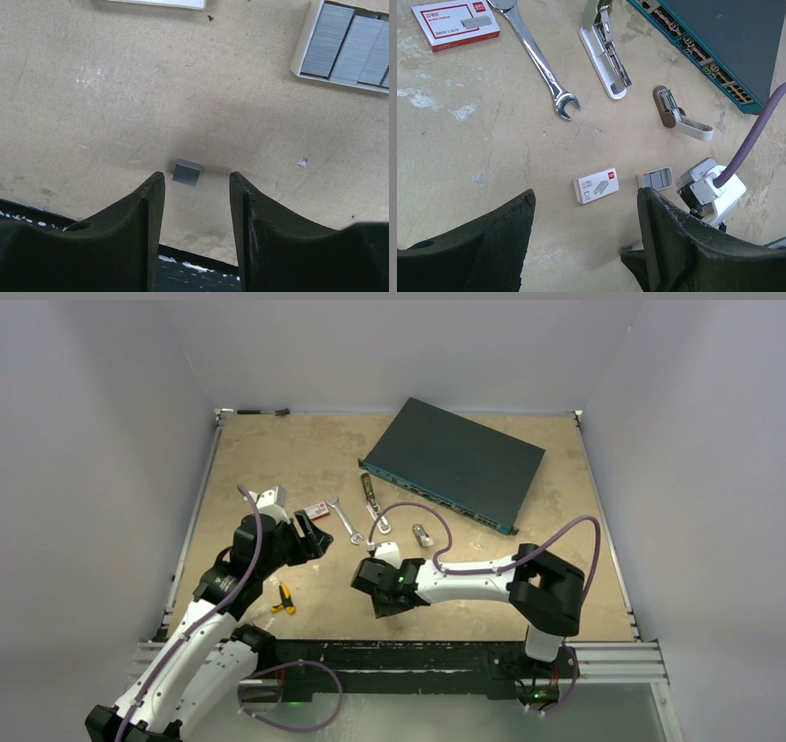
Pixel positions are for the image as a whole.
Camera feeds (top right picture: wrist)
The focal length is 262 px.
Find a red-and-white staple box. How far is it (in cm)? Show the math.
Location: (455, 24)
Edges: (422, 29), (492, 12)
Apparent span = √((492 − 422)² + (29 − 12)²) = 72 px
Actual span ≈ 6.7 cm
Distance from the camera = focal length × actual span ÷ apparent span = 262 × 6.7 ÷ 72 = 24.4 cm
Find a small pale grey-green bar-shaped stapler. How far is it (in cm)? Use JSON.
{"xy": [610, 67], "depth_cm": 33.7}
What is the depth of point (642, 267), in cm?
29.8
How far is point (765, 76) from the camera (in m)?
0.50
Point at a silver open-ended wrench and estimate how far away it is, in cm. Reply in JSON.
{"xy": [537, 58], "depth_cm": 30.4}
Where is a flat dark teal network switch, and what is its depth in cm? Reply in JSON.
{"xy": [731, 36], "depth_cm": 45.2}
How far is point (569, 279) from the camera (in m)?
0.31
